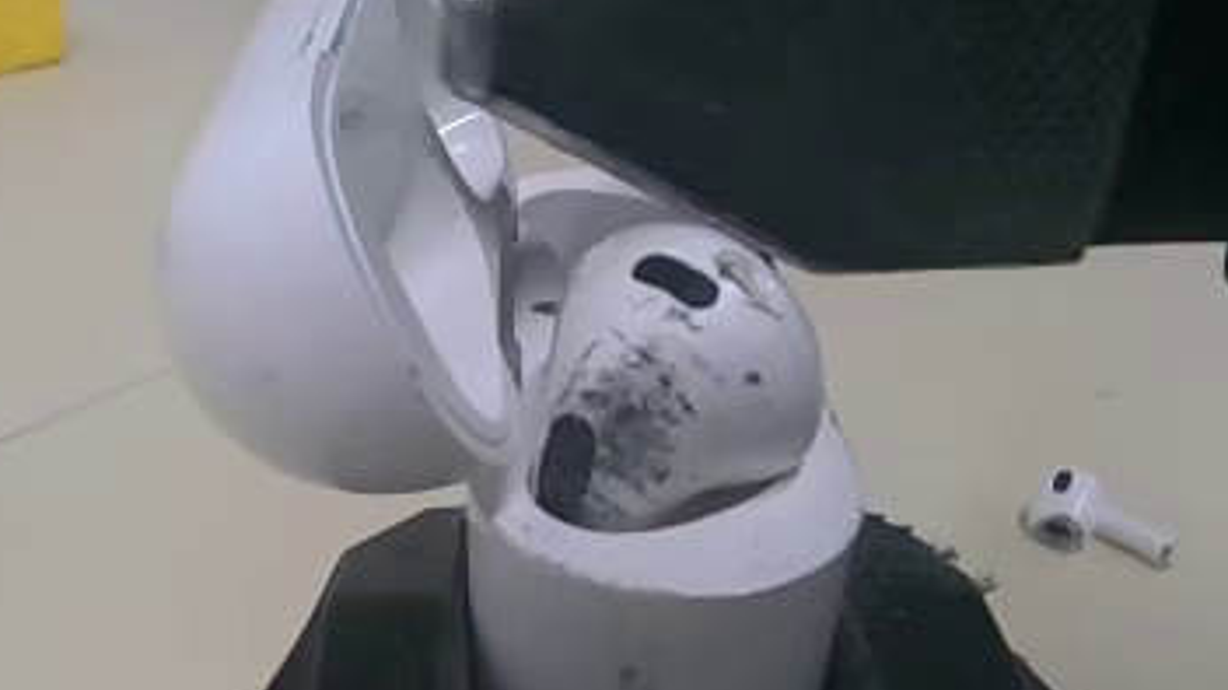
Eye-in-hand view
Prompt: depth of the earbud @ (x=683, y=394)
Give it in centimetres. Just the number.
Response: 6.7

Prompt: the earbud @ (x=683, y=394) how wide
Give it in centimetres. Just the number.
Response: 1.4

